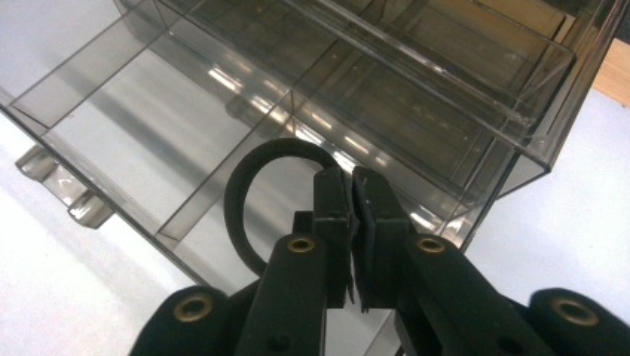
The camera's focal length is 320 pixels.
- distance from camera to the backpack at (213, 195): not in view
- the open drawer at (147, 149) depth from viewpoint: 8 inches
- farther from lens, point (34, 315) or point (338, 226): point (34, 315)
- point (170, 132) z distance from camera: 8 inches
